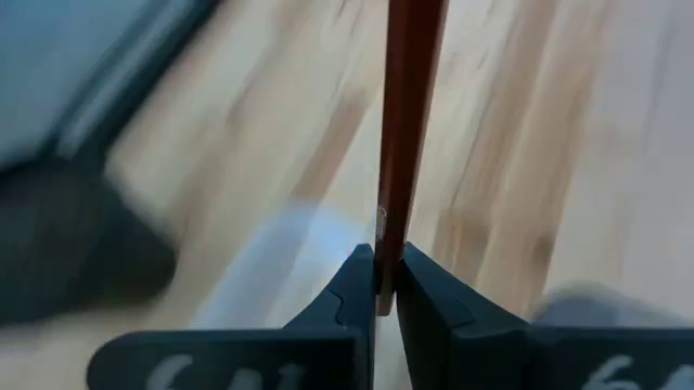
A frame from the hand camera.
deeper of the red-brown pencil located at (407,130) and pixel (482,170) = pixel (482,170)
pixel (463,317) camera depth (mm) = 62
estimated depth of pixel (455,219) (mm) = 280
